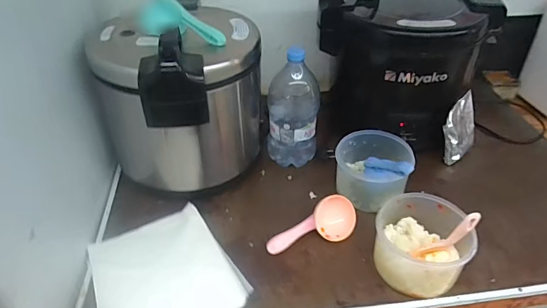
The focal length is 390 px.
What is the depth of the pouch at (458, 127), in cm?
103.0
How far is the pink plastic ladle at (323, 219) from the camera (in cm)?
83.7
